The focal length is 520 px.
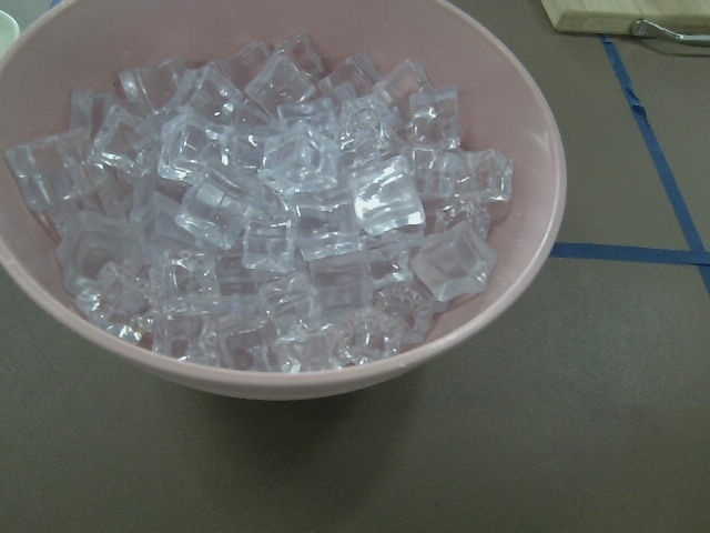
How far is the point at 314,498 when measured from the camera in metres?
0.211

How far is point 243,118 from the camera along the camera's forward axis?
0.746ft

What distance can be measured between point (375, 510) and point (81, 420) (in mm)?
128

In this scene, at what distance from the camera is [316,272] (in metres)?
0.198

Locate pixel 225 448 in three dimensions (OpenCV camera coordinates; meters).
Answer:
(-0.055, 0.075, 0.217)

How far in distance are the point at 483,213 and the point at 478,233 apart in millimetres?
12

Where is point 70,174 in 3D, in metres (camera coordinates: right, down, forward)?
(-0.103, -0.034, 0.186)

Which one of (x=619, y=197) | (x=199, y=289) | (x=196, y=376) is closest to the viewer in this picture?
(x=196, y=376)

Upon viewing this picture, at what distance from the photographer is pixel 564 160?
190 mm

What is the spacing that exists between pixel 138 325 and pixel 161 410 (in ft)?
0.207

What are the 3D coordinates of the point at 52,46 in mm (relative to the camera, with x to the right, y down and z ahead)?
(-115, -85, 194)

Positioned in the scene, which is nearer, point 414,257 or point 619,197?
point 414,257

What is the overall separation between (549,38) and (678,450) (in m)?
0.308

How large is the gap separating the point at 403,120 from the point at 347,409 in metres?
0.133

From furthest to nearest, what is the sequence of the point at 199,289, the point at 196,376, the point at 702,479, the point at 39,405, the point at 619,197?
the point at 619,197 → the point at 702,479 → the point at 39,405 → the point at 199,289 → the point at 196,376

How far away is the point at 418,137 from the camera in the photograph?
22.8 cm

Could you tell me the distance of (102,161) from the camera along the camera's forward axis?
0.640 ft

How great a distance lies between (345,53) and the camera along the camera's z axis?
0.261 m

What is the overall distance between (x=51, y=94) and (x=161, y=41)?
0.057m

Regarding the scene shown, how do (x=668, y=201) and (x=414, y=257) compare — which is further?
(x=668, y=201)

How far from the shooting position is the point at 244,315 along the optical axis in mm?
187

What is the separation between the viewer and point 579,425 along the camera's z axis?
24.3 cm

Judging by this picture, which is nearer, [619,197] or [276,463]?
[276,463]
